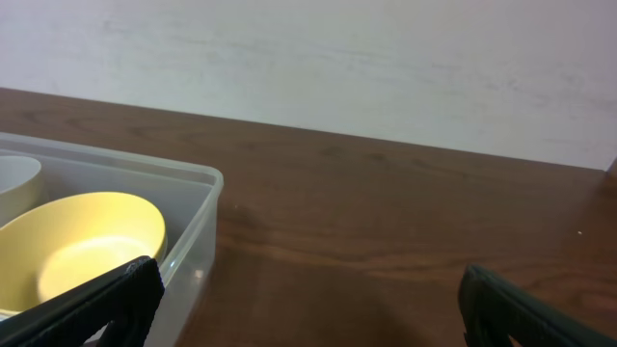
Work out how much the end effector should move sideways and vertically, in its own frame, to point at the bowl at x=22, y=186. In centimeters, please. left: 21.8 cm, then down: 3.8 cm
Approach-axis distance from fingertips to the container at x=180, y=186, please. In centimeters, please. approx. 17.4 cm
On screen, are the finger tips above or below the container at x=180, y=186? below
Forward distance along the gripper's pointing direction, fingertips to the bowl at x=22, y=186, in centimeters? approx. 13.8 cm
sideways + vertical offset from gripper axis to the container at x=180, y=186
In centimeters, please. left: 11.2 cm, then down: 5.5 cm
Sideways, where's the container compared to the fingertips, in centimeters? left: 11.2 cm
